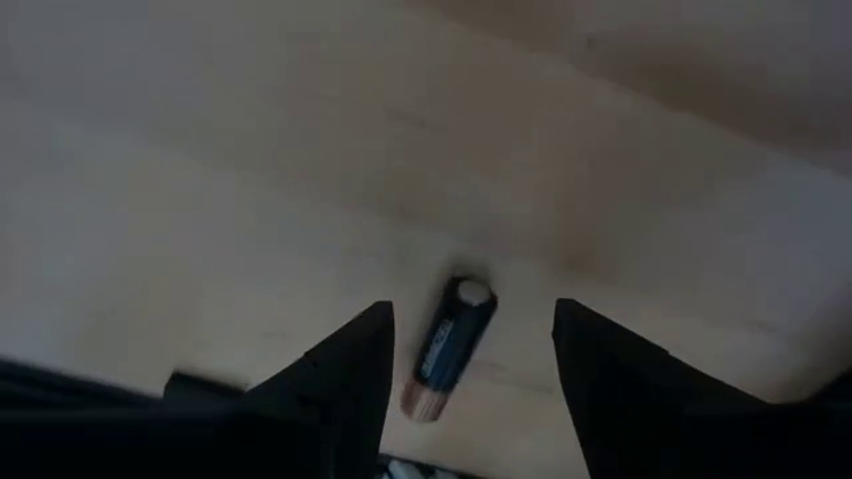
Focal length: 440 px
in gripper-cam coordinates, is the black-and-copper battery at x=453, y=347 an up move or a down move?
down
